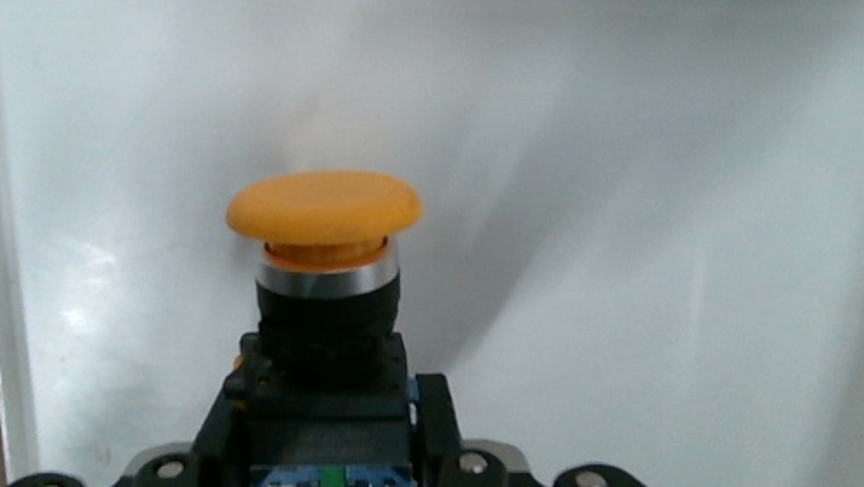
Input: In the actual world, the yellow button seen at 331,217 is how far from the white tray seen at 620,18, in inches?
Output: approx. 3.8 inches
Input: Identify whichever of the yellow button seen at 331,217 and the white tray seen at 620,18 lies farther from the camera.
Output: the white tray
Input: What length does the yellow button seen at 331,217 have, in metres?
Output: approx. 0.041 metres
